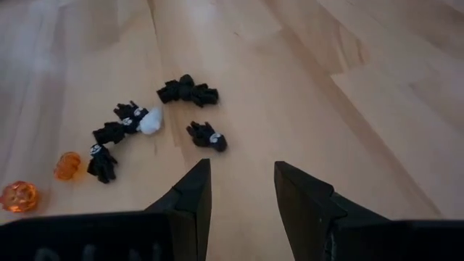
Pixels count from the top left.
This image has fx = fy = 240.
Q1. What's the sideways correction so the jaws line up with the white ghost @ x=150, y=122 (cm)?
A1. 7.8 cm left

